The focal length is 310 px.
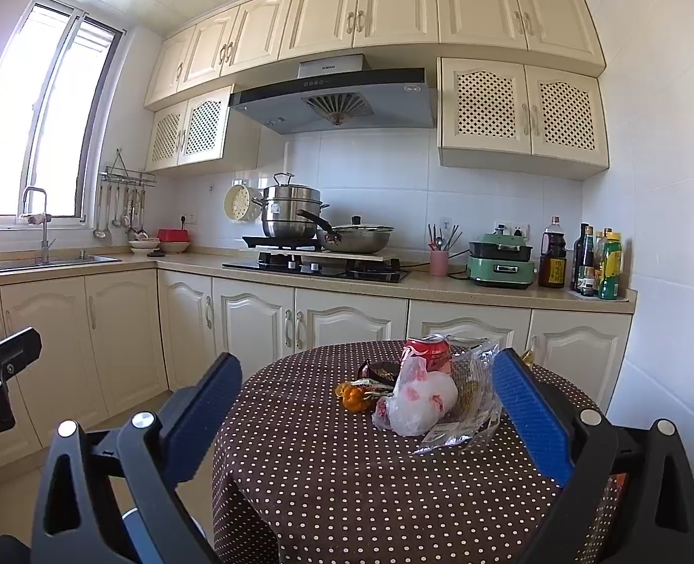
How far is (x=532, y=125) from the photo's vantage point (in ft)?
3.298

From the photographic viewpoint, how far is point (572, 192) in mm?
1234

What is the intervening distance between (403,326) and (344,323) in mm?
207

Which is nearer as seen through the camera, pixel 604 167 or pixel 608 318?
pixel 608 318

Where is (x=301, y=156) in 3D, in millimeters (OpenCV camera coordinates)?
(-269, -713, 1684)

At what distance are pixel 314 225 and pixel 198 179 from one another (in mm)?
1115

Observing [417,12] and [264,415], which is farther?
[417,12]

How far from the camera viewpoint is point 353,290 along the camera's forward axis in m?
1.059

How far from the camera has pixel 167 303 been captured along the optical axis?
4.547 feet

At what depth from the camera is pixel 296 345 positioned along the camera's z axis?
1.163 metres

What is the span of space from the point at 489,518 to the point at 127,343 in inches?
61.39

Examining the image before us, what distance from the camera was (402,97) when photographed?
3.686 feet

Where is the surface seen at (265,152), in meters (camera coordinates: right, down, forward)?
(-0.506, -0.782, 1.758)

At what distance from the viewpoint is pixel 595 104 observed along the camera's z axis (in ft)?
2.868

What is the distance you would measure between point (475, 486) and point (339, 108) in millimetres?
1481

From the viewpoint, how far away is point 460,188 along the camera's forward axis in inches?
56.14

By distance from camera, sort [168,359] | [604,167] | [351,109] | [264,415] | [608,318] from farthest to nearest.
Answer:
[168,359], [351,109], [604,167], [608,318], [264,415]

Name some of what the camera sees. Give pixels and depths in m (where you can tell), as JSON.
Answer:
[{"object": "green appliance", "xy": [500, 261], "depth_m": 1.004}, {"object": "brown dotted cloth", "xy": [365, 489], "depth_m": 0.257}, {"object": "red soda can", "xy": [428, 352], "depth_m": 0.410}, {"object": "clear wrapper", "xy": [470, 408]}]
